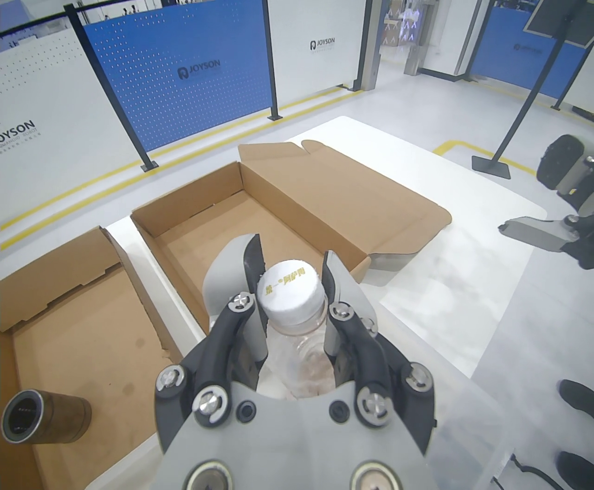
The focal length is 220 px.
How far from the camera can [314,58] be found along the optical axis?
243.4cm

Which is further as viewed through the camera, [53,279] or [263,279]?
[53,279]

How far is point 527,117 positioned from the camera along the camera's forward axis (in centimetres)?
240.1

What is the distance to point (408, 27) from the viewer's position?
2.940 metres

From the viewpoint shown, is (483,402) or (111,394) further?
(111,394)

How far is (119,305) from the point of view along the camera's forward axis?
326mm

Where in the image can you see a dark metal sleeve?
(43, 415)

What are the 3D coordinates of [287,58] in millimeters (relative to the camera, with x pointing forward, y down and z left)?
(2255, -2069, 57)

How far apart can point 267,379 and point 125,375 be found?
18.3 centimetres

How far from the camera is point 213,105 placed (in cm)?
210.4

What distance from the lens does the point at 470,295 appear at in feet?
1.082

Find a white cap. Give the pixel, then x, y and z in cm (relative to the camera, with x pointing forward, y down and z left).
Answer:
(289,294), at (11.2, 2.0, 0.1)

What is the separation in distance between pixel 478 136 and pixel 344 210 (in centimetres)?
277.8

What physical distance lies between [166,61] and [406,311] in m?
2.409

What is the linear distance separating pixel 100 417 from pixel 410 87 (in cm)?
418.4

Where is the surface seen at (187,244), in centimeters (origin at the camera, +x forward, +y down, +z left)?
(39.3, -1.7, 18.6)

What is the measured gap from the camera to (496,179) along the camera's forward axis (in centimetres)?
170.2

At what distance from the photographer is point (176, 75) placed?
176.4 centimetres

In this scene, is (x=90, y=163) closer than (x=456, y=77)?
Yes
